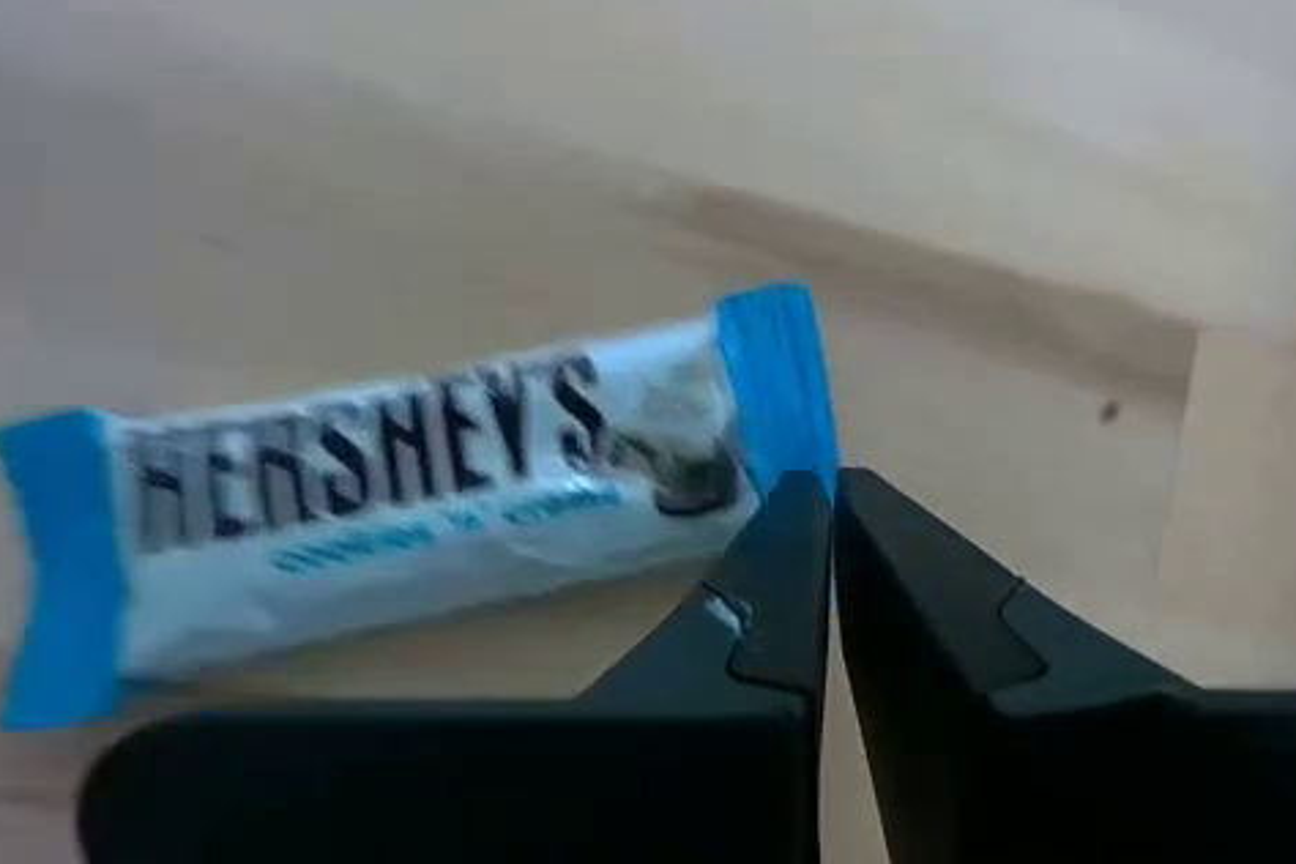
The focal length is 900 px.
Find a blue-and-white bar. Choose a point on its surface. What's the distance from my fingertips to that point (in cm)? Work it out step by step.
Where the fingertips would meet: at (850, 519), depth ≈ 10.9 cm
Blue-and-white bar: at (414, 523), depth ≈ 9.9 cm
Forward = object depth - fingertip depth = 9.9 - 10.9 = -1.0 cm
Right of the fingertips ≈ -5.0 cm
Down from the fingertips ≈ -0.1 cm
Total distance = √(forward² + right² + down²) = √((-1.0)² + (-5.0)² + (-0.1)²) = 5.1 cm
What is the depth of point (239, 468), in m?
0.099
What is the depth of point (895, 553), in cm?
8.1
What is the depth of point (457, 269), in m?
0.114
